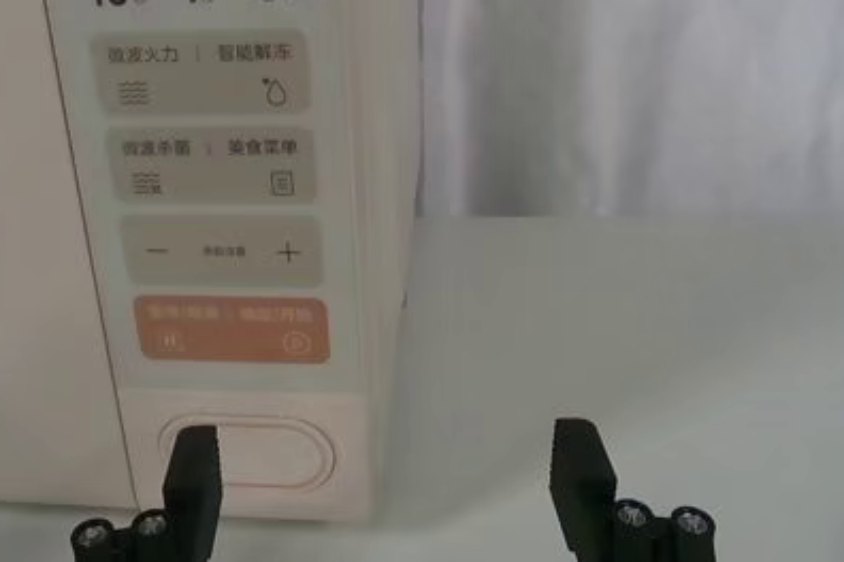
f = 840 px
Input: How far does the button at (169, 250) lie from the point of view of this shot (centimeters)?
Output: Approx. 24.5 cm.
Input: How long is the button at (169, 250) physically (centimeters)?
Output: Approx. 5.8 cm.
